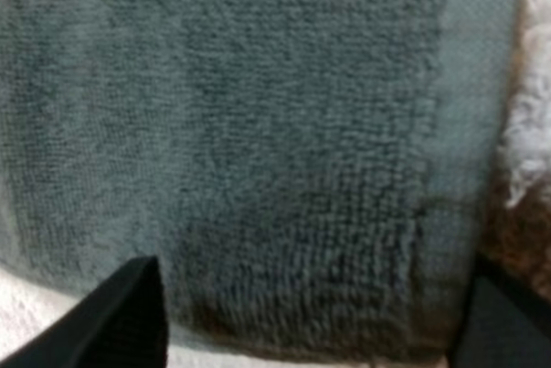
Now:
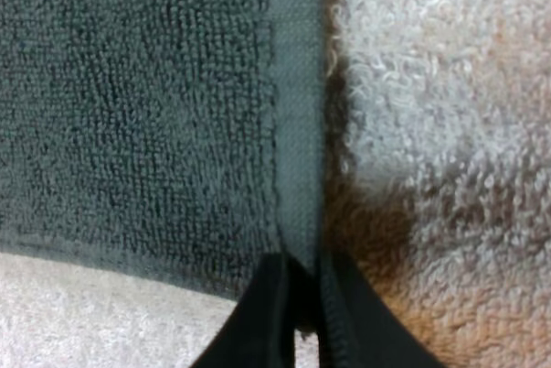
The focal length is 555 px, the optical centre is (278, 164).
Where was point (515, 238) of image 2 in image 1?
out of view
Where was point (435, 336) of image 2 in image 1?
out of view
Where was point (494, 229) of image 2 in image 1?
out of view
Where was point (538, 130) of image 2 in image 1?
out of view
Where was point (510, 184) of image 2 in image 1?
out of view
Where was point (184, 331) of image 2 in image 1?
out of view
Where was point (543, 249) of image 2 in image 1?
out of view
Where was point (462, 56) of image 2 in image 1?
out of view
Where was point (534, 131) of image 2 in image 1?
out of view
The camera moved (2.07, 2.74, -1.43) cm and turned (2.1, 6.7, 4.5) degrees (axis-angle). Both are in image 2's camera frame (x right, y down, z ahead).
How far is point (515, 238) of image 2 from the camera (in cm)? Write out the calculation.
Same point in image 1: out of view, so can't triangulate
Depth by eye ≈ 11.5 cm
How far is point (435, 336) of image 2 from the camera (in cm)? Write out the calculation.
Same point in image 1: out of view, so can't triangulate
Depth by eye ≈ 12.7 cm
